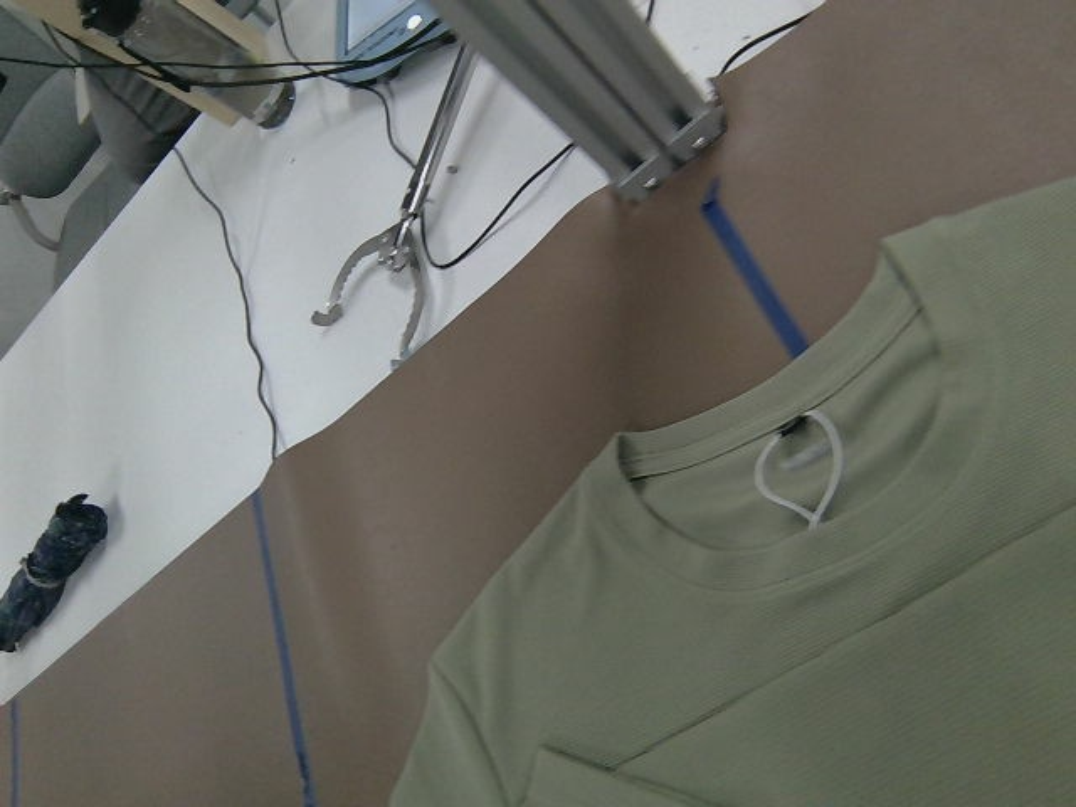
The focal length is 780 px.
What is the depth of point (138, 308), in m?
1.031
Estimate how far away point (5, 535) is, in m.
1.109
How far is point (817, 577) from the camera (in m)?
0.341
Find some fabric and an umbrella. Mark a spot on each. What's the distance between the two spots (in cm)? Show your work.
Fabric: pixel (678, 646), depth ≈ 37.1 cm
Umbrella: pixel (76, 528), depth ≈ 90.4 cm
Gap across the image ≈ 60.7 cm
Depth gap = 90.4 - 37.1 = 53.3 cm
Straight-line distance = sqrt(gap across the image^2 + depth gap^2) = sqrt(60.7^2 + 53.3^2) = 80.8 cm
